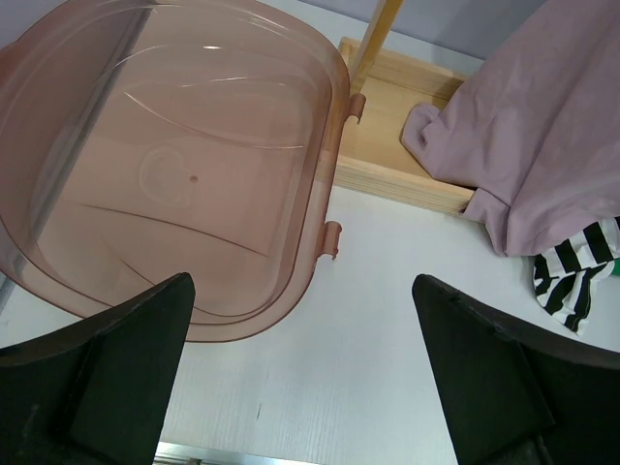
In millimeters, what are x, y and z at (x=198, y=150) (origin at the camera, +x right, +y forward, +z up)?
(-152, 506, 115)

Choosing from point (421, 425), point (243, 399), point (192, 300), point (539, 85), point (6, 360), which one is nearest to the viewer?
point (6, 360)

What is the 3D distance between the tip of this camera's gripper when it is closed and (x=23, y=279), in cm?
27.4

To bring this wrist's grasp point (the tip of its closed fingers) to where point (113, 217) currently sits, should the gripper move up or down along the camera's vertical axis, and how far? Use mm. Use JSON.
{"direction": "up", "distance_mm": 41}

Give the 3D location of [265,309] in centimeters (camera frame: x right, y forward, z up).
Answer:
(-4.3, 35.6, -6.9)

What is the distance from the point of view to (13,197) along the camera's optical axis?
1.220 ft

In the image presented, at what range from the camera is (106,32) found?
1.479 feet

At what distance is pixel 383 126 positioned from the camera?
590 millimetres

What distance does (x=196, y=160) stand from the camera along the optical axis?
500 mm

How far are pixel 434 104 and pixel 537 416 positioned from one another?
641mm

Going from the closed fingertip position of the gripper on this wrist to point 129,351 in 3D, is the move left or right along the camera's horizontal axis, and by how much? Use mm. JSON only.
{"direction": "left", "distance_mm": 45}

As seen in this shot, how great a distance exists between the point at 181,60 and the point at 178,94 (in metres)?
0.047

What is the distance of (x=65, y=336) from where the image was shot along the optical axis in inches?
3.36

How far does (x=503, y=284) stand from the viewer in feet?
1.753

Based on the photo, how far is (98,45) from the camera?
17.82 inches

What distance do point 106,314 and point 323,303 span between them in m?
0.376

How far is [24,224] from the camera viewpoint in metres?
0.390

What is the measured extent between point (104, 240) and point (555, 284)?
598mm

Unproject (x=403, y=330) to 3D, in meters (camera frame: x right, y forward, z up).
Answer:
(0.116, 0.475, -0.119)

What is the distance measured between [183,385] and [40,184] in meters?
0.277

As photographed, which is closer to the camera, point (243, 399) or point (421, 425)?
point (243, 399)

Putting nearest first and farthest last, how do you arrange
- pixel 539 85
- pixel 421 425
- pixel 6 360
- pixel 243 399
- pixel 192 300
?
1. pixel 6 360
2. pixel 192 300
3. pixel 243 399
4. pixel 421 425
5. pixel 539 85

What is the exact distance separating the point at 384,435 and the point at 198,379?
217 mm

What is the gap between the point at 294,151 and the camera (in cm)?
53.8

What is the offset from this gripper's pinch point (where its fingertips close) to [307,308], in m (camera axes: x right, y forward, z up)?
(-0.003, 0.309, -0.069)

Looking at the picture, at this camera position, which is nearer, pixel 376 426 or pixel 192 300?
pixel 192 300

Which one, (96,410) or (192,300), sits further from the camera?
(192,300)
